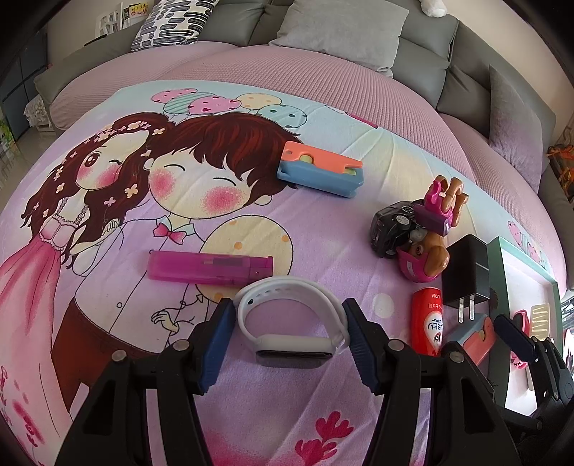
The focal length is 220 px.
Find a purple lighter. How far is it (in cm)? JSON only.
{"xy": [170, 266], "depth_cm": 12.2}
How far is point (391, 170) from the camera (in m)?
0.204
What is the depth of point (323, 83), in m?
0.322
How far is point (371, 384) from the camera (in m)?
0.067
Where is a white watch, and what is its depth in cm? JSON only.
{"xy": [273, 350], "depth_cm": 9.2}
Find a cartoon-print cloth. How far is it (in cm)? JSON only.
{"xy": [260, 416], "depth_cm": 9.2}
